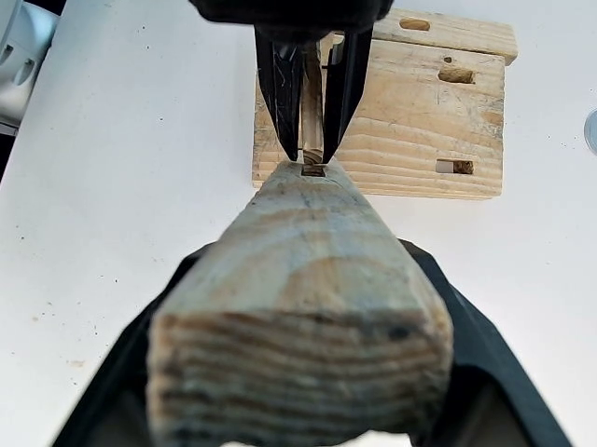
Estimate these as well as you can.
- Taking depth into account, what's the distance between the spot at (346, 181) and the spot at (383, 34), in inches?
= 6.3
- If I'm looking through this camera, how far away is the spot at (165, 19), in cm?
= 25.7
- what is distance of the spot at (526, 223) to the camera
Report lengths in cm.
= 28.2
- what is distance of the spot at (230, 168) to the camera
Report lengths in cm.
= 25.9
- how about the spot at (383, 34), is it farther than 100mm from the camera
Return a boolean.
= true
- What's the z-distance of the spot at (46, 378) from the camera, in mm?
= 245
